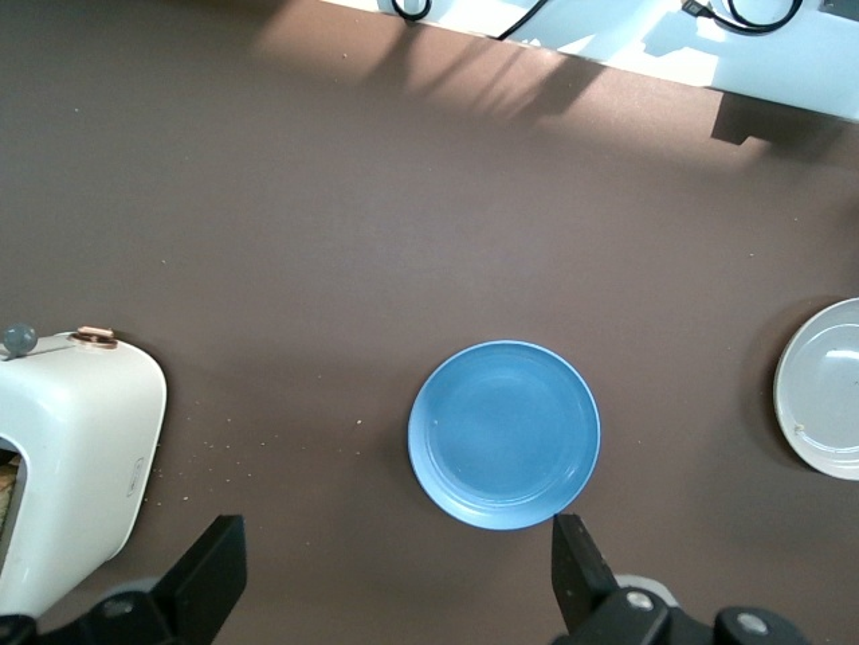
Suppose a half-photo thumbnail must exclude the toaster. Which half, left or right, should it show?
Right
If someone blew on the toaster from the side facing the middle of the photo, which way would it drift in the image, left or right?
Left
